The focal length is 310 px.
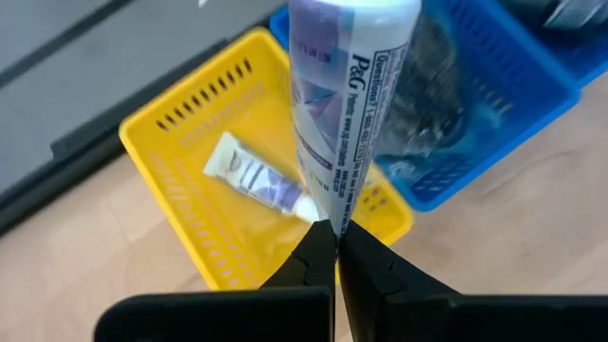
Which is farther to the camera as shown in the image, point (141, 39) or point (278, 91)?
point (141, 39)

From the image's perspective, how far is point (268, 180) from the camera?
8.25 inches

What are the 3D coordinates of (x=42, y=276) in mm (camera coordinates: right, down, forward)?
(-205, 80, 236)

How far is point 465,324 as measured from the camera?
0.04 metres

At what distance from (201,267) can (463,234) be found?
17.4cm

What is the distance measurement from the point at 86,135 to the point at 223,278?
16.5cm

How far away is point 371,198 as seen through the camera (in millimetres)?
192

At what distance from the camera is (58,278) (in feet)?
0.77

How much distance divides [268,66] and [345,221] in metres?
0.15

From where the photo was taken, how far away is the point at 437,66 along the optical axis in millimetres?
173

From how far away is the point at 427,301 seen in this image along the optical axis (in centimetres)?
4.3

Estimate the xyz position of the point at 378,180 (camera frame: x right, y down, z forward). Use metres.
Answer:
(0.040, 0.004, 0.169)

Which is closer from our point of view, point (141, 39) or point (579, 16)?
point (579, 16)

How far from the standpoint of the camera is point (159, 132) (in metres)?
0.20

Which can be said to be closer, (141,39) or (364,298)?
(364,298)

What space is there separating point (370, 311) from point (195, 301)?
4.6cm

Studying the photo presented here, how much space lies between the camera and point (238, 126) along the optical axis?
0.787ft

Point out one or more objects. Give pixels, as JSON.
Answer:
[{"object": "small white tube", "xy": [342, 105]}]
